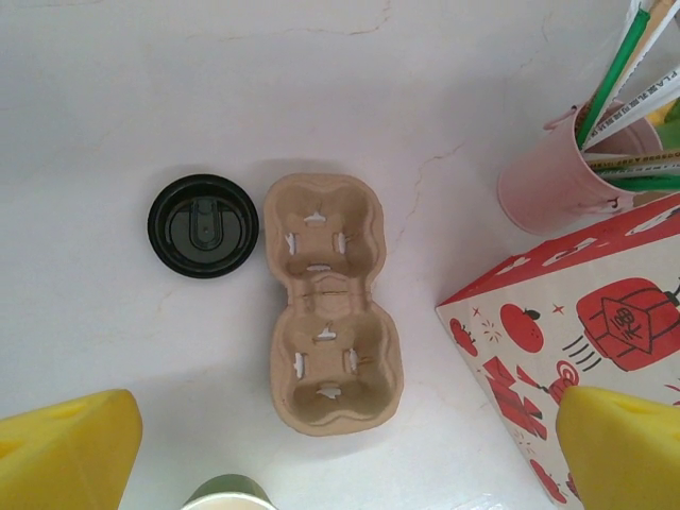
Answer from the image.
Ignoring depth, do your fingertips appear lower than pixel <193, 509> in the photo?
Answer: No.
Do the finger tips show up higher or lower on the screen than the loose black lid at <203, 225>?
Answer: Lower.
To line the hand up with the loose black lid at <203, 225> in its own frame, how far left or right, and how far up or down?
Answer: Left 0.124 m and down 0.064 m.
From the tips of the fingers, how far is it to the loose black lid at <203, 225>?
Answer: About 0.305 m.
